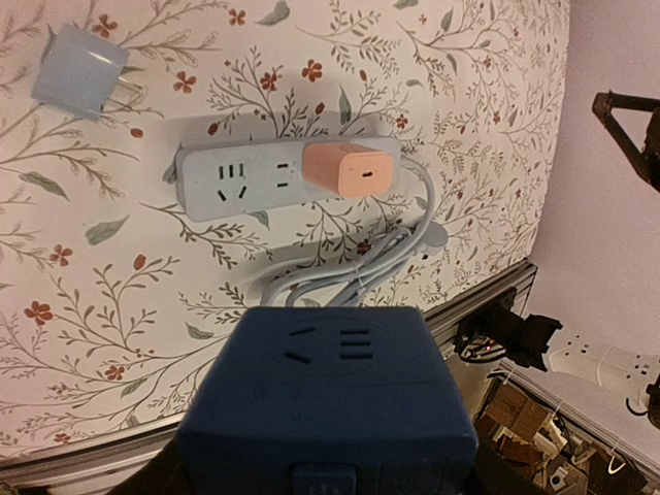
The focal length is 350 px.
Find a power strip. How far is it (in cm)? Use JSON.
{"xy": [232, 179], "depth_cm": 20.4}
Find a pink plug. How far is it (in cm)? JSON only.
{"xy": [349, 169], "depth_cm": 19.9}
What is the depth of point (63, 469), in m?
0.215
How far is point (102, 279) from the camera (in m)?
0.200
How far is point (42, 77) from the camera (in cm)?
12.0
